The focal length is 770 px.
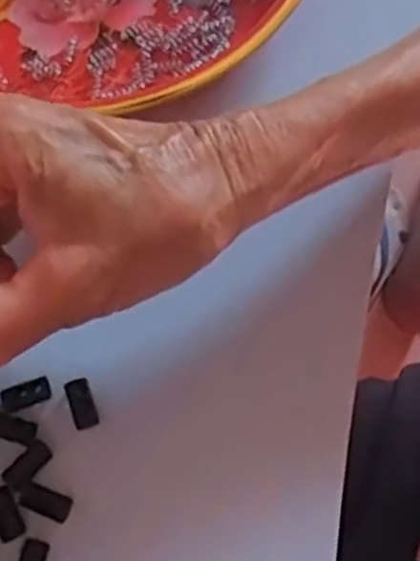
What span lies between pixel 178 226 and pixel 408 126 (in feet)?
0.30

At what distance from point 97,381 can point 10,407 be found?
0.03 meters

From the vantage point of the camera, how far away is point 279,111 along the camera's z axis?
24.0cm

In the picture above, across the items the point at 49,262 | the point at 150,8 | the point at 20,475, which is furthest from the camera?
the point at 150,8

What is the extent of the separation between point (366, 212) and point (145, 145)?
0.12 m

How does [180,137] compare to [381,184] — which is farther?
[381,184]

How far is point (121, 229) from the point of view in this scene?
0.704 feet

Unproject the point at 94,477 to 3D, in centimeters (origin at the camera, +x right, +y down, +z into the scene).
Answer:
(-4.3, 7.2, 29.0)

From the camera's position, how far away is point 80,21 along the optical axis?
0.33m

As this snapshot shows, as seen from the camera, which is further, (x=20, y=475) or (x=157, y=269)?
(x=20, y=475)

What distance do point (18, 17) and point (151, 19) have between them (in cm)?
6.1

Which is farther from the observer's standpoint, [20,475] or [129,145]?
[20,475]

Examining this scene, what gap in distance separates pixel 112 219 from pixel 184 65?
134 millimetres

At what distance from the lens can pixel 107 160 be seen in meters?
0.22

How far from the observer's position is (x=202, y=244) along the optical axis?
227mm

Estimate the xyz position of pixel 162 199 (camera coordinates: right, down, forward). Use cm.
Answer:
(-1.4, -2.3, 21.7)

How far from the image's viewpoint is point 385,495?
1.544 ft

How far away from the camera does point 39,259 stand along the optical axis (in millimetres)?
216

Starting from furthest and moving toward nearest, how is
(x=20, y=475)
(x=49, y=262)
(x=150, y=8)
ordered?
1. (x=150, y=8)
2. (x=20, y=475)
3. (x=49, y=262)

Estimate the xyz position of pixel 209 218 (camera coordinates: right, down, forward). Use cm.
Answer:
(0.0, -1.9, 22.6)

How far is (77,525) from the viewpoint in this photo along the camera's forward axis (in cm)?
28.6

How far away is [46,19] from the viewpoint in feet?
1.10

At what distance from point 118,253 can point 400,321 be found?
2.820 feet
